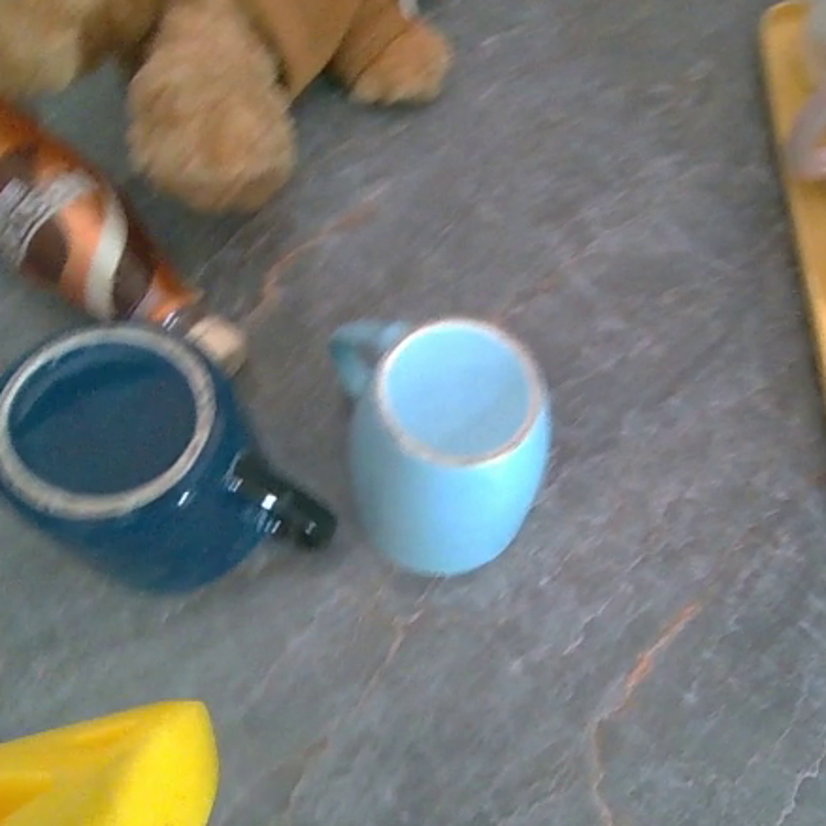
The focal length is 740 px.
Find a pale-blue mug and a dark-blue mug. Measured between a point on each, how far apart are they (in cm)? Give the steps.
Pale-blue mug: pixel (446, 453), depth ≈ 24.6 cm
Dark-blue mug: pixel (106, 461), depth ≈ 24.5 cm
Difference in the image plane ≈ 11.3 cm
Depth difference = 24.6 - 24.5 = 0.1 cm
Distance = √(difference in the image plane² + depth difference²) = √(11.3² + 0.1²) = 11.3 cm
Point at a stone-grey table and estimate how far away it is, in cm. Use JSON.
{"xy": [670, 611], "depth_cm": 34.1}
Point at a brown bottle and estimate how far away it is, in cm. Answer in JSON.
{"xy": [59, 204], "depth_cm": 31.3}
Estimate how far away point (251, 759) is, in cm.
29.3
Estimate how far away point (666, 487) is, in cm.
36.4
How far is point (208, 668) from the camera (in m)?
0.304
